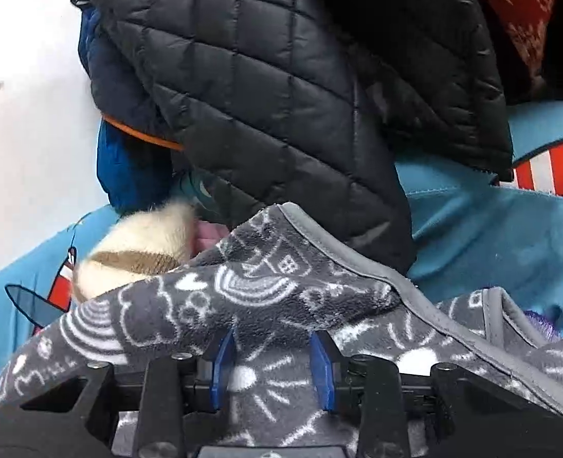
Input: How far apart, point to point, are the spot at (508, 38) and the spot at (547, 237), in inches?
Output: 4.4
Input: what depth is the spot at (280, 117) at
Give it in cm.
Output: 22.2
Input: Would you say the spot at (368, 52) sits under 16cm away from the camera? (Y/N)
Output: N
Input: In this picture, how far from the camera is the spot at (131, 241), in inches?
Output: 15.0
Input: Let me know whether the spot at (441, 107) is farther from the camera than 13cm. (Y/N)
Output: Y
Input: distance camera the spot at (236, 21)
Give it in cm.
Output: 22.7
